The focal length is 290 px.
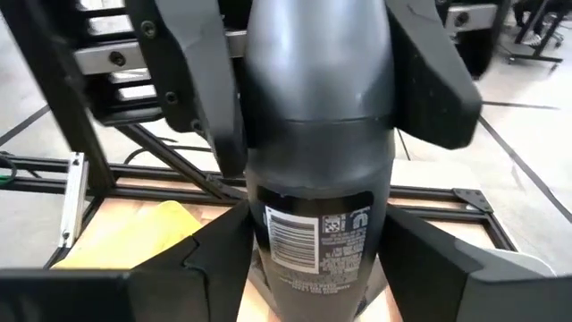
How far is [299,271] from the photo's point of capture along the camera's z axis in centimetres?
8.6

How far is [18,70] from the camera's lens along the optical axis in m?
2.75

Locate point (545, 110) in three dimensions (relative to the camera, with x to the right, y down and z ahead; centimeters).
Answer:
(262.0, -53.2, 290.8)

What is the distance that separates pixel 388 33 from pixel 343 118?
0.081 feet

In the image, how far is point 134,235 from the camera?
435mm

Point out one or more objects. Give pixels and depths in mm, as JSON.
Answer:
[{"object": "dark grey round-topped plastic bottle", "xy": [317, 179], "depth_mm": 71}]

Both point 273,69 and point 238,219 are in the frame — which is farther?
point 238,219

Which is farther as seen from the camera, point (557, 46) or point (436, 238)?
point (557, 46)

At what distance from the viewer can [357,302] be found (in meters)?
0.10

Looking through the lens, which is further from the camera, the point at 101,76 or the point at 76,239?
the point at 76,239

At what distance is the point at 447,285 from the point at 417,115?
3.9 centimetres

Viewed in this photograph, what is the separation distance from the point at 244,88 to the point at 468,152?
262.2cm

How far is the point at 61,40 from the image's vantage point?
4.23 inches

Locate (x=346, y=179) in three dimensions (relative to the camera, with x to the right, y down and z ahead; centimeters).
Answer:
(1.5, 0.4, 7.1)

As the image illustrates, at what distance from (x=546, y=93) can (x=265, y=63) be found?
4.33 m

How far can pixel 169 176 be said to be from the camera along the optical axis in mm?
573

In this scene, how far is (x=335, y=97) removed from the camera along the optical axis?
2.52 inches

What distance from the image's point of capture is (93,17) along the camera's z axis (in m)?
0.11
